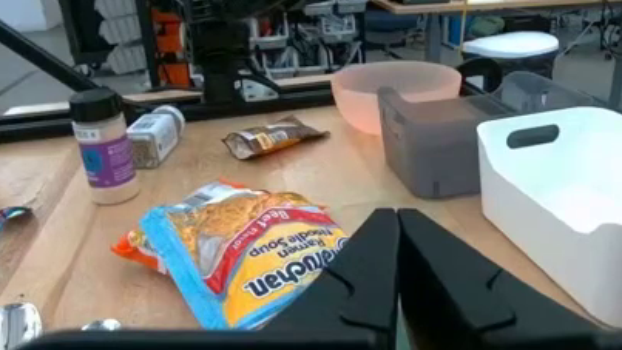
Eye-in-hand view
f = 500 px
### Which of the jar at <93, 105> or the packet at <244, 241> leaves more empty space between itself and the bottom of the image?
the jar

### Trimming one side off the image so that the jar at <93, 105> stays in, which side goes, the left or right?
right

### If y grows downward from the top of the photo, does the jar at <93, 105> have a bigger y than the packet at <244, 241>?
no

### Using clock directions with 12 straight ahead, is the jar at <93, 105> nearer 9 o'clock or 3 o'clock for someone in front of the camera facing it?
3 o'clock

